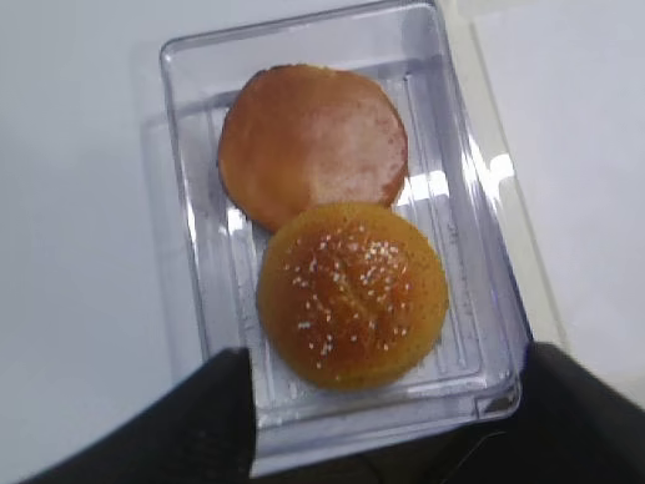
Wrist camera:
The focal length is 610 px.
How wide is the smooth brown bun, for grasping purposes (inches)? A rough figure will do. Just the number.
4
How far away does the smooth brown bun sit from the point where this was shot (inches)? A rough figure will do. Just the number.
12
